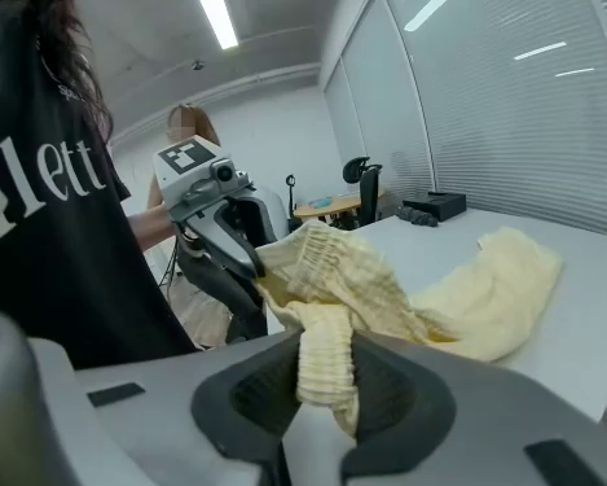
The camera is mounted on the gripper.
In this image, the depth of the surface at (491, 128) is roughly 22.2 inches.
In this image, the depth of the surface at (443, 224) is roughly 26.9 inches.
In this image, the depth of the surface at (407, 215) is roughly 33.1 inches.
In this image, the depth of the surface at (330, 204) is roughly 75.1 inches.
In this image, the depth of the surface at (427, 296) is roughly 14.8 inches.
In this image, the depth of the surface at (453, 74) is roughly 24.2 inches.
